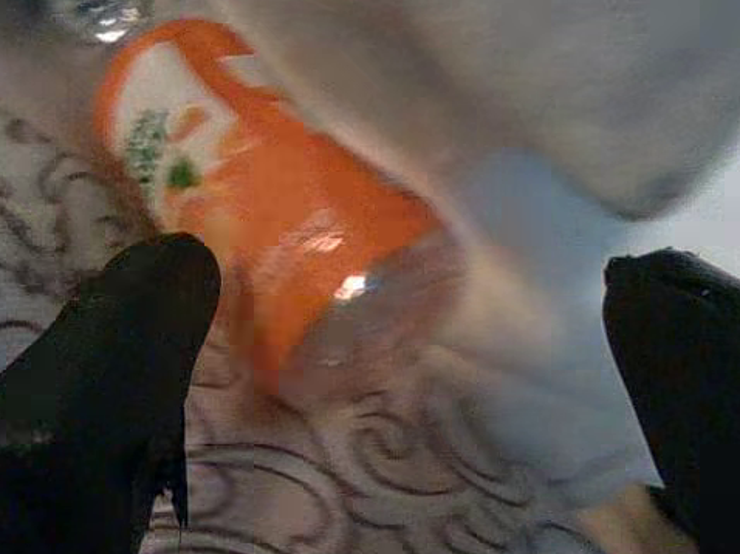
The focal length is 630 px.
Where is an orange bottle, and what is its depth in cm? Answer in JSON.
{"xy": [344, 266], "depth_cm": 12.2}
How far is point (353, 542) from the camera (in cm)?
12.5
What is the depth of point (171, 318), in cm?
8.0
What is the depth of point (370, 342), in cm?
13.7
